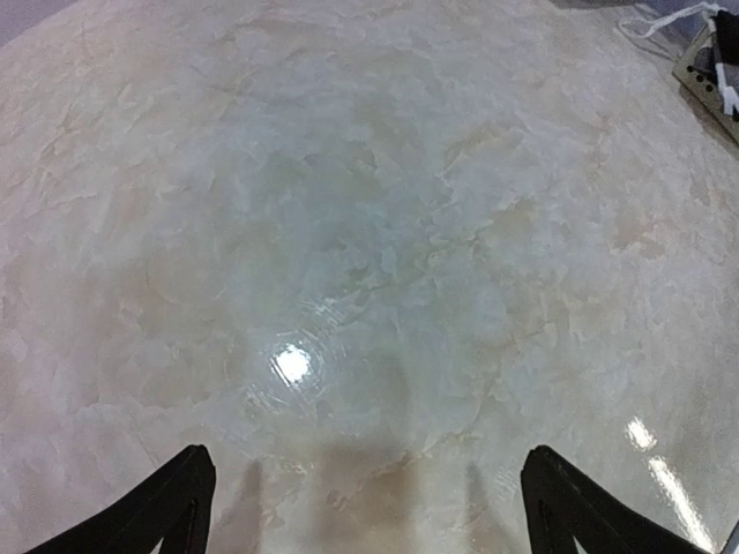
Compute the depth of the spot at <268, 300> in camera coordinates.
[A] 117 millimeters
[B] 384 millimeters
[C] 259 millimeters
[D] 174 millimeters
[D] 174 millimeters
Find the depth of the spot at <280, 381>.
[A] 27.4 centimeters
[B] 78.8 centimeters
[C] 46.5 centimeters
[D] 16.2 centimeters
[D] 16.2 centimeters
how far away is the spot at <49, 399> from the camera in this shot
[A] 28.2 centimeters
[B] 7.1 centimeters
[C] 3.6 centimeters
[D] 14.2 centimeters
[D] 14.2 centimeters
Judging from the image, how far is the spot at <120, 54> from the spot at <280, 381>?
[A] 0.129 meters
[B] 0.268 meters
[B] 0.268 meters
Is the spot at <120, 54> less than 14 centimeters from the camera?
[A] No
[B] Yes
[A] No
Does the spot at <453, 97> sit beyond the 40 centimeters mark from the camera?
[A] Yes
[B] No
[B] No
